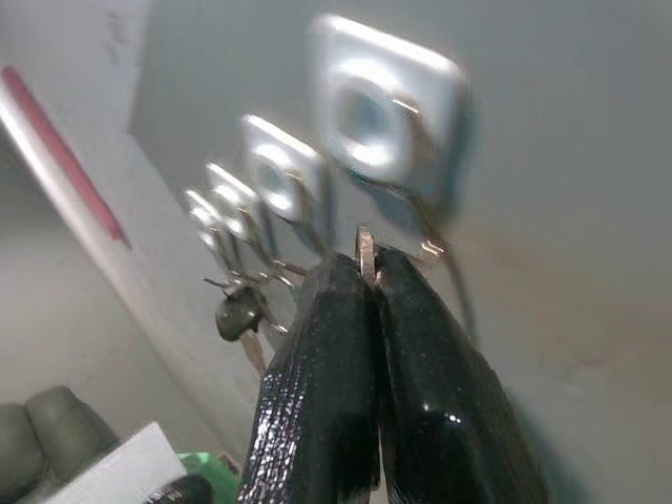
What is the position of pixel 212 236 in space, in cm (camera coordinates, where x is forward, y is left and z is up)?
(26.0, 7.5, 0.6)

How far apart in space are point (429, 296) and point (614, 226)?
3.6 centimetres

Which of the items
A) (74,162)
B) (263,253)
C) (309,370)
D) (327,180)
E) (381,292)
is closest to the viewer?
(309,370)

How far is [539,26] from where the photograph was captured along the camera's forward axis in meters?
0.068

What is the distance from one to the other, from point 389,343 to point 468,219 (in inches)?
1.75

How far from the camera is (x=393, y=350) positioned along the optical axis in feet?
0.223

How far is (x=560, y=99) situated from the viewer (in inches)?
2.83

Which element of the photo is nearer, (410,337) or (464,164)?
(410,337)

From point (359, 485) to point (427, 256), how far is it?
72mm

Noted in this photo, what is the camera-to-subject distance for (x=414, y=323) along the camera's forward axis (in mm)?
69

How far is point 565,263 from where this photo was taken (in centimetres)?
8.8

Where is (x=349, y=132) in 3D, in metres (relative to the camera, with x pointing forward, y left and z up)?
(0.112, -0.003, 0.030)

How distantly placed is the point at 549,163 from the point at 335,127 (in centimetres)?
5.5

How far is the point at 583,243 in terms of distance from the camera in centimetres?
8.3

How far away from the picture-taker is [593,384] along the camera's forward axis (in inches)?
3.89

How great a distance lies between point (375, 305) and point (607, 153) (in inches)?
1.89

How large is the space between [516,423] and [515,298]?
4.7cm

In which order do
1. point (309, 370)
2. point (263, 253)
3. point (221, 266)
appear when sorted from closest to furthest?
point (309, 370)
point (263, 253)
point (221, 266)

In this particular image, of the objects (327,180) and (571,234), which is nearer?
(571,234)

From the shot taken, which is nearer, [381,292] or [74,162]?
[381,292]

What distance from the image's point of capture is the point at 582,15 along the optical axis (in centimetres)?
6.3

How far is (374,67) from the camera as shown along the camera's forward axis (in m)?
0.096

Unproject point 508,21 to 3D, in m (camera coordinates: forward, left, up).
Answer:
(0.072, -0.029, 0.038)
